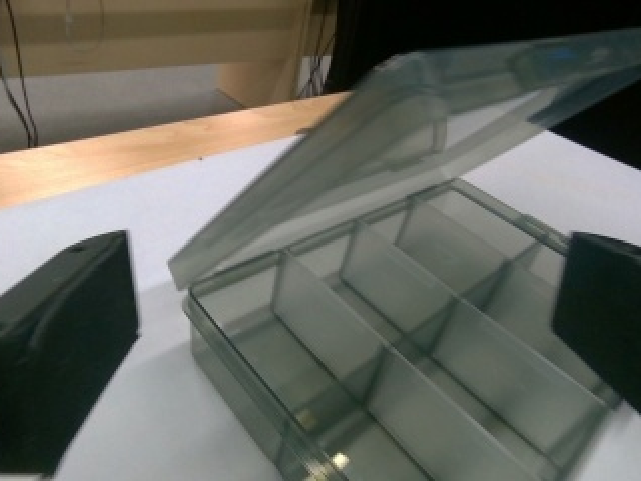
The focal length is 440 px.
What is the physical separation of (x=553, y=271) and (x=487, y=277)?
2.85 inches

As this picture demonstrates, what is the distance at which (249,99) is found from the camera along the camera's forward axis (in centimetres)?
203.9

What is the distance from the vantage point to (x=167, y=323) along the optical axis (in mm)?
203

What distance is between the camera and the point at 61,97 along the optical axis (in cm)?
185.0

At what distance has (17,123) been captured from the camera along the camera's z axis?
1.620 metres

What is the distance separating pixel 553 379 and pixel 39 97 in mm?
2211

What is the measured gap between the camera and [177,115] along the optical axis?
6.272ft

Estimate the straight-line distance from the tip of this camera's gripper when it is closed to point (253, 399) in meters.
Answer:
0.062

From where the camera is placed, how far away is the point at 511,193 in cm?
37.8

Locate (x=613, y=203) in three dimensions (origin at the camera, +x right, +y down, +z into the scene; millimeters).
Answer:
(259, -33, 396)

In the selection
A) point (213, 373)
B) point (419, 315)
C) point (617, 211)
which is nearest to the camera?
point (213, 373)

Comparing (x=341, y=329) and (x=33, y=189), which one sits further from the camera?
(x=33, y=189)

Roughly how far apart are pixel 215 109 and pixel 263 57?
467mm

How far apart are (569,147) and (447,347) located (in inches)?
15.20

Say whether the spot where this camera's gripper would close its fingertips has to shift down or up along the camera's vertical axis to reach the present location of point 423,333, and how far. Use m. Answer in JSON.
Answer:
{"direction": "down", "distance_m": 0.032}

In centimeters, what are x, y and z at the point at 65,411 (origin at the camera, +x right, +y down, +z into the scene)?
(-3.7, 2.5, 6.1)

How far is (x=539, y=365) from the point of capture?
6.92 inches

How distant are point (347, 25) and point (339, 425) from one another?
56.34 inches

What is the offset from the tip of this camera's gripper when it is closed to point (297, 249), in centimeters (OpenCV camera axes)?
(-1.5, -0.2, 9.0)

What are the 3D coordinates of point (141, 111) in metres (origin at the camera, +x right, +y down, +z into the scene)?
(-0.799, -0.576, 1.883)

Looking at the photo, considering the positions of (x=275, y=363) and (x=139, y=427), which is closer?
(x=139, y=427)

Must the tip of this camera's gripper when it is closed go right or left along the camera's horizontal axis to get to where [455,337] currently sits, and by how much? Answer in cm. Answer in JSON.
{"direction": "right", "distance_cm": 5.7}

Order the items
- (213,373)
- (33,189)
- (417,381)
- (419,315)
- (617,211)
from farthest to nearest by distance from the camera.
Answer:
(617,211), (33,189), (419,315), (213,373), (417,381)

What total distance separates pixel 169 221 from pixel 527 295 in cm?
20.4

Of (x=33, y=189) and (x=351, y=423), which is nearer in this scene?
(x=351, y=423)

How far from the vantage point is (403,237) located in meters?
0.262

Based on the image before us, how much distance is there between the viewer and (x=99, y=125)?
1.726 metres
